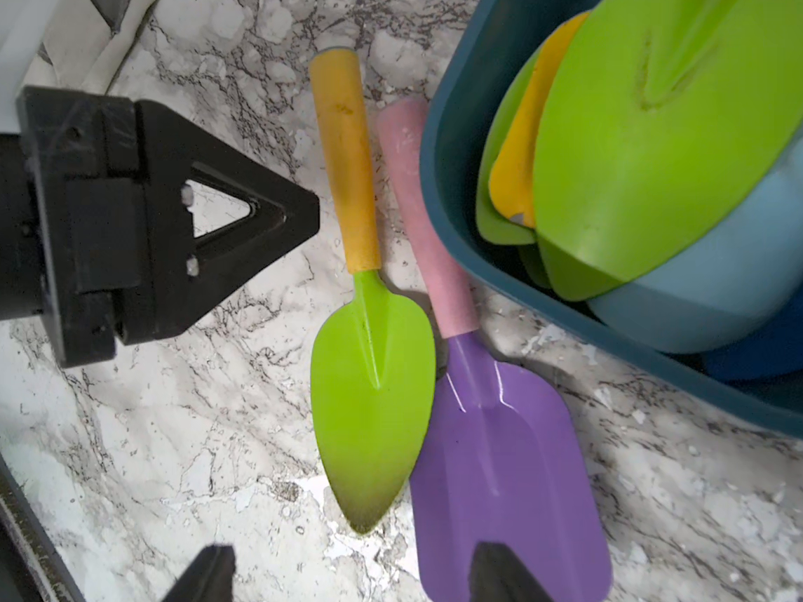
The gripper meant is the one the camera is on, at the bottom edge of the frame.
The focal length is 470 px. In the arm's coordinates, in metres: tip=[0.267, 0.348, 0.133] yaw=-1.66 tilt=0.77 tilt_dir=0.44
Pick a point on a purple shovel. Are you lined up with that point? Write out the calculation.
Purple shovel: pixel (500, 468)
Where the gripper would land if it went straight down: (466, 486)
Error right in the picture ~ 0.013 m
Error up in the picture ~ 0.007 m
Picture right, in the arm's axes = (cos(yaw), sin(yaw)) = (cos(-1.66), sin(-1.66)) = (-0.089, -0.996)
Picture up, in the arm's axes = (-sin(yaw), cos(yaw)) = (0.996, -0.089)
Move = error right * picture right + error up * picture up = 0.013 * (-0.089, -0.996) + 0.007 * (0.996, -0.089) = (0.006, -0.014) m
New position = tip + move = (0.267, 0.348) + (0.006, -0.014) = (0.273, 0.334) m
Distance to move = sqrt(0.006**2 + (-0.014)**2) = 0.015 m
Lined up (within 0.02 m)? 0.015 < 0.02, so yes
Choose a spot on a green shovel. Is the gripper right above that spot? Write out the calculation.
Green shovel: pixel (370, 393)
Where the gripper would land if it went straight down: (466, 486)
Error right in the picture ~ -0.045 m
Error up in the picture ~ 0.037 m
Picture right, in the arm's axes = (cos(yaw), sin(yaw)) = (cos(-1.66), sin(-1.66)) = (-0.089, -0.996)
Picture up, in the arm's axes = (-sin(yaw), cos(yaw)) = (0.996, -0.089)
Move = error right * picture right + error up * picture up = -0.045 * (-0.089, -0.996) + 0.037 * (0.996, -0.089) = (0.041, 0.042) m
New position = tip + move = (0.267, 0.348) + (0.041, 0.042) = (0.308, 0.390) m
Distance to move = sqrt(0.041**2 + 0.042**2) = 0.059 m
Lined up (within 0.02 m)? 0.059 >= 0.02, so no
